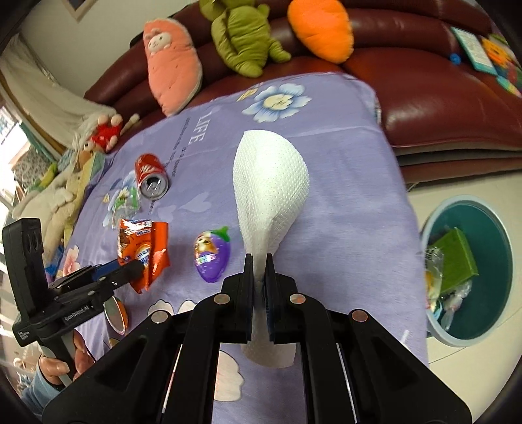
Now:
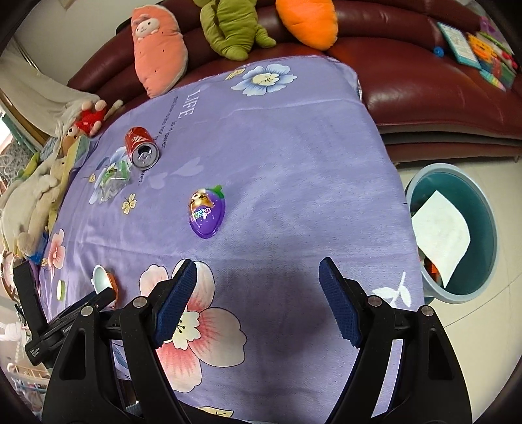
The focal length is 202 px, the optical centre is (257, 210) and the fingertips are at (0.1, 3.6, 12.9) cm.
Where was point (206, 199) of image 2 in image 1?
[210, 245]
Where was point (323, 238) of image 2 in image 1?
[328, 294]
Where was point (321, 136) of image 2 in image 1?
[335, 174]
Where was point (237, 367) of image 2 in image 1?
[233, 403]
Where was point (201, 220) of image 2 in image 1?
[206, 266]
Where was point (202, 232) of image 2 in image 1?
[207, 276]
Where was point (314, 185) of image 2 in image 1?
[323, 234]
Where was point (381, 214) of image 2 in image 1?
[392, 268]
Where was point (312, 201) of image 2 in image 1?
[319, 253]
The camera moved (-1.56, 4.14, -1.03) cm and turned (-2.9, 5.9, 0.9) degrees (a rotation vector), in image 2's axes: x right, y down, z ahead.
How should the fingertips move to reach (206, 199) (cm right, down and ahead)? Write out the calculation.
Match in image 1: (210, 245)
Lens distortion: small
Without the rotation = (210, 245) rotated by (2.9, -5.9, -0.9) degrees = (188, 236)
Parallax in y = 236 - 199 = 37 px
Pixels from centre = 236 - 210 = 26 px
Depth = (focal length * move down - pixels from centre * move ahead) / parallax = (202 * 4.14 - 26 * (-1.03)) / 37 = (836.28 - (-26.78)) / 37 = 863.06 / 37 = 23.3 cm
Right of the camera = (x - centre x) * depth / focal length = (206 - 257) * 23.3 / 202 = -5.9 cm
Down from the camera = (y - centre y) * depth / focal length = (199 - 210) * 23.3 / 202 = -1.3 cm
From the fingertips = (right, down, depth) - fingertips = (-5.9, -1.3, 23.3) - (0.1, 3.6, 12.9) = (-6.0, -4.9, 10.4) cm
Would the fingertips close on that exact spot? no
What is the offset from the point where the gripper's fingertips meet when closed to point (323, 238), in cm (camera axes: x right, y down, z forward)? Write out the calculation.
Match in image 1: (328, 294)
Lens distortion: too large to triangulate
Depth ~ 19.1 cm
Right of the camera ~ 6.5 cm
Down from the camera ~ 2.8 cm
From the fingertips = (right, down, depth) - fingertips = (6.5, 2.8, 19.1) - (0.1, 3.6, 12.9) = (6.4, -0.8, 6.2) cm
Would the fingertips close on that exact spot? no
